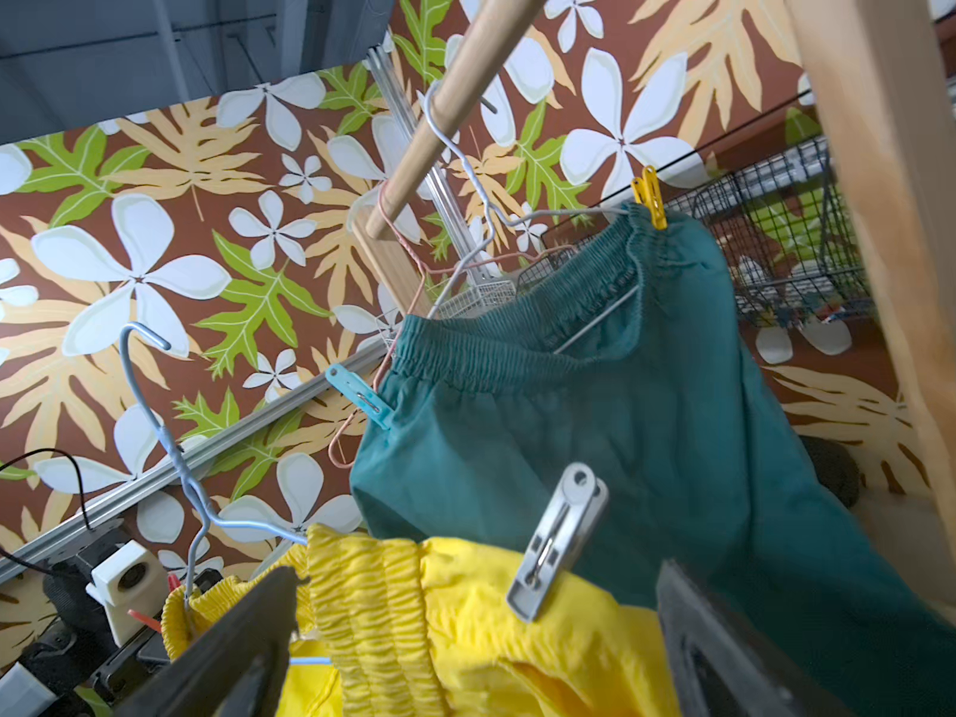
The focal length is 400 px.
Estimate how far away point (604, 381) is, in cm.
33.9
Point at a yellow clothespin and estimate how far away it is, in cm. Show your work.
Location: (648, 196)
Opposite edges: (642, 169), (653, 226)
Span in pixels = √((653 - 642)² + (226 - 169)²) = 58 px
True span ≈ 5.1 cm
Distance = focal length · true span / span in pixels = 400 · 5.1 / 58 = 35.2 cm
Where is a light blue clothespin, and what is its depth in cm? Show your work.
Location: (359, 397)
Opposite edges: (330, 367), (388, 419)
Span in pixels = √((388 - 330)² + (419 - 367)²) = 78 px
True span ≈ 5.2 cm
Distance = focal length · true span / span in pixels = 400 · 5.2 / 78 = 26.7 cm
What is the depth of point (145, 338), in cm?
68.3
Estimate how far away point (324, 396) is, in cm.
81.8
